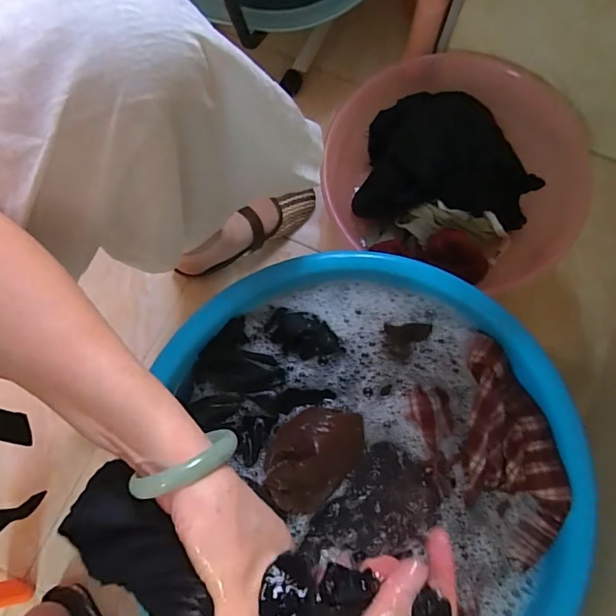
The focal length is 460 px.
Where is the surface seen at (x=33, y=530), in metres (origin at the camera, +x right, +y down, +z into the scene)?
(-0.376, 0.305, 0.633)

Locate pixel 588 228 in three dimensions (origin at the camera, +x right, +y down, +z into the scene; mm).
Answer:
(455, -130, 750)

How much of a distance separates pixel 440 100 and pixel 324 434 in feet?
1.649

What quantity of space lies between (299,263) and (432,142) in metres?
0.309

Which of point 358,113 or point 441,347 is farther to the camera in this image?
point 358,113

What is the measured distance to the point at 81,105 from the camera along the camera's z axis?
251mm

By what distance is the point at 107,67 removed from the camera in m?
0.246

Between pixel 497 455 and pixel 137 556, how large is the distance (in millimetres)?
377

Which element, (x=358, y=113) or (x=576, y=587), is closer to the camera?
(x=576, y=587)

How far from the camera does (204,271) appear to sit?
0.695m

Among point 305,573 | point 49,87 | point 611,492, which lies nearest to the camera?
point 49,87

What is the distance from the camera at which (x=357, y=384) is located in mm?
544

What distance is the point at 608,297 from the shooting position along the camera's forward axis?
0.695 metres

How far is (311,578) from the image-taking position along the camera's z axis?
10.57 inches

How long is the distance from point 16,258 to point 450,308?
445 millimetres

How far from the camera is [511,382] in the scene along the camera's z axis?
53.4 cm

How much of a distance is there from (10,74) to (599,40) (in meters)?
0.685

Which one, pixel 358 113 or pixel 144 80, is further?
pixel 358 113

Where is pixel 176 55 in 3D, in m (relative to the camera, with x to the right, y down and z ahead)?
(-0.076, -0.145, 0.266)

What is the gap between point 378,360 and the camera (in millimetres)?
549

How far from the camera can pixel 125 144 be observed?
0.272 m

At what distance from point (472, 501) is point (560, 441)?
11.4 cm

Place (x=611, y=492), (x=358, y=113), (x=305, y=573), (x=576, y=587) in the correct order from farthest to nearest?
(x=358, y=113) > (x=611, y=492) > (x=576, y=587) > (x=305, y=573)
